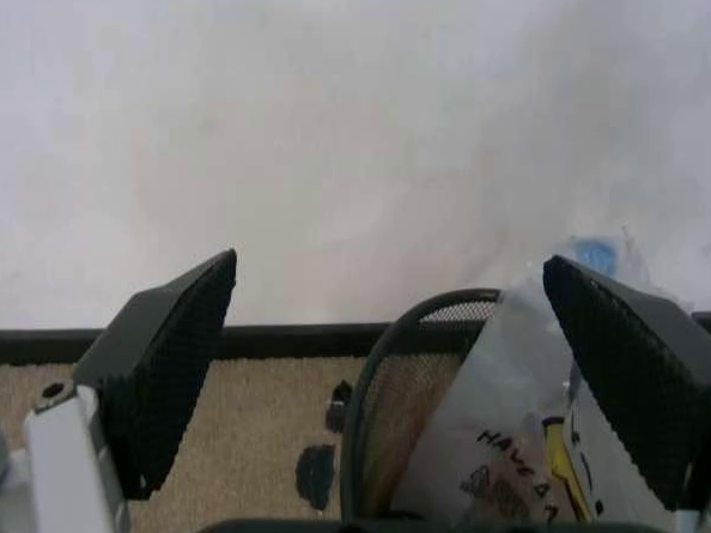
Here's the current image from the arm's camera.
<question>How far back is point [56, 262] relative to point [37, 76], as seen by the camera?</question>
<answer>Around 11.3 cm.</answer>
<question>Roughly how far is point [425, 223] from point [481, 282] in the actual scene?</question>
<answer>Around 12.3 cm.</answer>
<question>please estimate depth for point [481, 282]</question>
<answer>Around 54.0 cm.</answer>
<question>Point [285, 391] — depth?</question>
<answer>Around 55.2 cm.</answer>
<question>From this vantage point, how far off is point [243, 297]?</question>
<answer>Around 51.8 cm.</answer>
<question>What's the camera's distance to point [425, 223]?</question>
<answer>Around 47.7 cm.</answer>
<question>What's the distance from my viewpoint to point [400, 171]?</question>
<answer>Around 43.4 cm.</answer>
